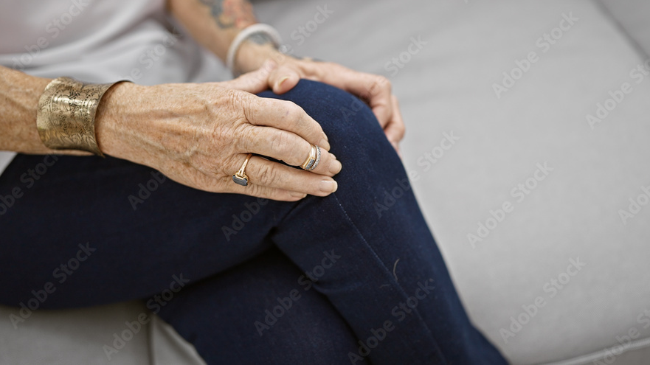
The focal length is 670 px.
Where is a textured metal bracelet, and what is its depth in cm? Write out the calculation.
Location: (70, 114)
Edges: (64, 149), (75, 80)
Apparent span = √((75 - 64)² + (149 - 80)²) = 70 px
Real span ≈ 5.3 cm
Depth = focal length · real span / apparent span = 670 · 5.3 / 70 = 50.7 cm
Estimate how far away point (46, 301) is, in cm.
55.7
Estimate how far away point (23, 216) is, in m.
0.536
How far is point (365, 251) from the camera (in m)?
0.508
